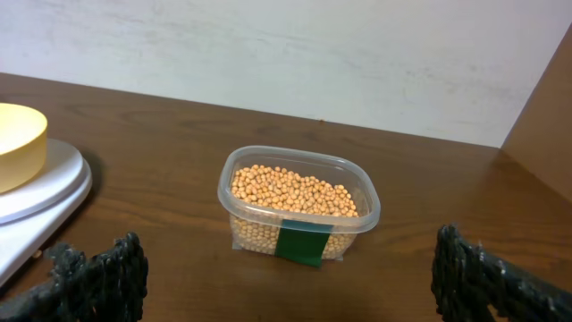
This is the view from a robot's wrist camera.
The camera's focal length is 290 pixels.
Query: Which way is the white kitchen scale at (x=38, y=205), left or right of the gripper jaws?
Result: Left.
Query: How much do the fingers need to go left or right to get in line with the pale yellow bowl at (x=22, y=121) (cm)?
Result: For the pale yellow bowl at (x=22, y=121): 26.9 centimetres to the left.
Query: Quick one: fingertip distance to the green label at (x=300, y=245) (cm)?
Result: Around 18.8 centimetres to the green label at (x=300, y=245).
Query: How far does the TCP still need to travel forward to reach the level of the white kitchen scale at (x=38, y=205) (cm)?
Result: Looks like 14.8 centimetres.
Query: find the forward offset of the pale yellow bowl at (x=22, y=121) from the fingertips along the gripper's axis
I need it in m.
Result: Something like 0.211 metres.
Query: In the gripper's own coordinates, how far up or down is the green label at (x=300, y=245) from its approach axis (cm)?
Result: In the gripper frame, the vertical correction needed to align with the green label at (x=300, y=245) is 11.8 centimetres down.
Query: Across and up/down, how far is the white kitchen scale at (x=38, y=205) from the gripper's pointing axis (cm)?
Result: The alignment correction needed for the white kitchen scale at (x=38, y=205) in the gripper frame is 22.5 centimetres to the left and 7.6 centimetres down.
